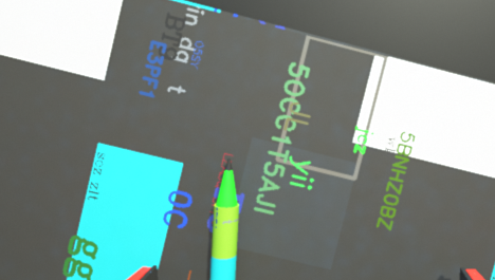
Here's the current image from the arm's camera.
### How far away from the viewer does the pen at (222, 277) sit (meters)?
0.136 m or so.

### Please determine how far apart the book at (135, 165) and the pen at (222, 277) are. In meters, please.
roughly 0.049 m

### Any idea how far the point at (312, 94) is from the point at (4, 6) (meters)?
Somewhere around 0.107 m.

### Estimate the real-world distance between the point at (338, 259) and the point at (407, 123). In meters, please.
Somewhere around 0.055 m.

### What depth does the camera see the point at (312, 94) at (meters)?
Approximately 0.133 m.

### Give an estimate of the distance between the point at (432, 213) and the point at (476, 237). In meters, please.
Best guess: 0.019 m.

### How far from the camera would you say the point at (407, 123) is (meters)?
It's 0.129 m away.

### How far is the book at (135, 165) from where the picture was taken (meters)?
0.146 m.

